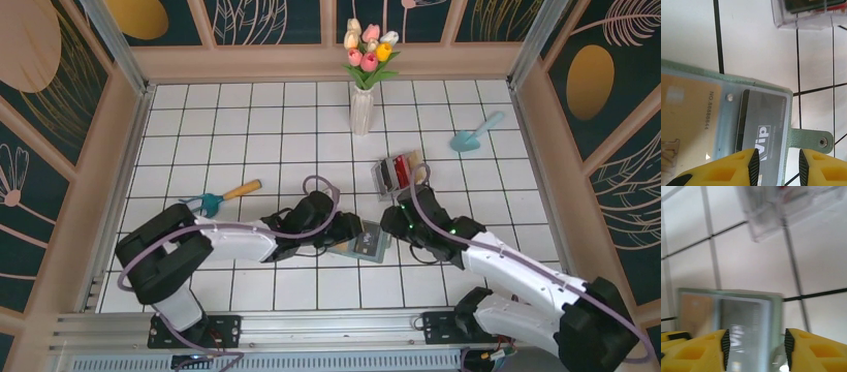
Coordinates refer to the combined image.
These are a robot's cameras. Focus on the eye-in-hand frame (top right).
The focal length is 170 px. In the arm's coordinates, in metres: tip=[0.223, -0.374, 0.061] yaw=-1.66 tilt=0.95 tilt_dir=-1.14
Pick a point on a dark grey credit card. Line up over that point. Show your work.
Dark grey credit card: at (762, 124)
Going straight down, the gripper lands at: (729, 139)
Offset right in the picture ≈ 0.029 m
Offset up in the picture ≈ 0.008 m
Picture right, in the arm's axes = (cos(yaw), sin(yaw)) = (cos(-1.66), sin(-1.66)) = (-0.089, -0.996)
Picture up, in the arm's axes = (-sin(yaw), cos(yaw)) = (0.996, -0.089)
Move = offset right × picture right + offset up × picture up = 0.029 × (-0.089, -0.996) + 0.008 × (0.996, -0.089) = (0.005, -0.030) m
New position = tip + move = (0.223, -0.374) + (0.005, -0.030) = (0.228, -0.404) m
Distance to move = √(0.005² + (-0.030)²) = 0.030 m
Lined up already (within 0.02 m)? 0.030 ≥ 0.02, so no
